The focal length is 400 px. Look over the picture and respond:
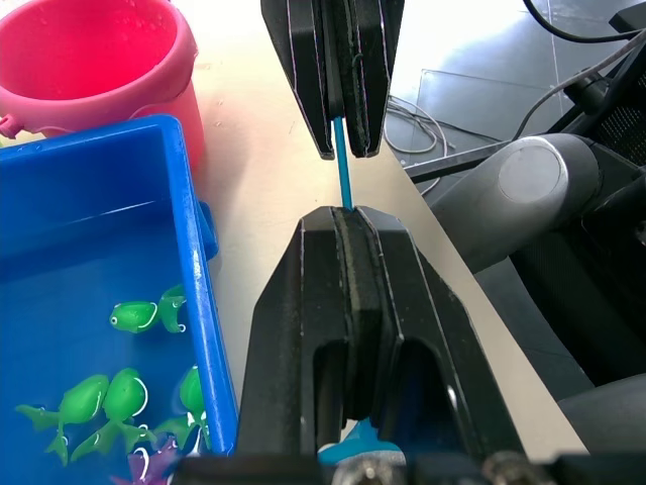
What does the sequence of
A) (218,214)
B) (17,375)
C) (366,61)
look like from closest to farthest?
(366,61)
(17,375)
(218,214)

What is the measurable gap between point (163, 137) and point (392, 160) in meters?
0.175

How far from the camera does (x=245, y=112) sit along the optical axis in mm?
345

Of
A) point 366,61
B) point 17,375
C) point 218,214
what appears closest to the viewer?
point 366,61

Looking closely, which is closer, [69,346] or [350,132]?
[350,132]

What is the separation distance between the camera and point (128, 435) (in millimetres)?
191

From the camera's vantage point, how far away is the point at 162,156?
0.241m

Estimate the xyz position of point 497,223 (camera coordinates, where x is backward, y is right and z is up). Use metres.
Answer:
(-0.398, 0.176, 0.017)

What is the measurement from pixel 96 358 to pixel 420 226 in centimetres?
21.9

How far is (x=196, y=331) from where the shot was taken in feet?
0.553

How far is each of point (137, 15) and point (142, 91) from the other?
0.281ft

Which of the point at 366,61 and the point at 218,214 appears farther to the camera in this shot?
the point at 218,214

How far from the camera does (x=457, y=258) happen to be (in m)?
0.275

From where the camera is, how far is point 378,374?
0.062 meters

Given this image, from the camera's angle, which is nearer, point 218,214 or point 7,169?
point 7,169

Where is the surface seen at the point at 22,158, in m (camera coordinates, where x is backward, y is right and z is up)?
(-0.212, -0.162, 0.044)

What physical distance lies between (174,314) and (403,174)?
0.197 meters

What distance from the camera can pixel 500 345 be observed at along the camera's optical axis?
24.0 centimetres

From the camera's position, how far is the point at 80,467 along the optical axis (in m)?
0.183

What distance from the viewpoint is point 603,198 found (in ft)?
1.269

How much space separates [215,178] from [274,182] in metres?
0.046

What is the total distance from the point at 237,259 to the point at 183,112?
4.28 inches

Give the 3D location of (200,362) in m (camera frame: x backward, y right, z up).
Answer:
(-0.161, -0.050, -0.050)
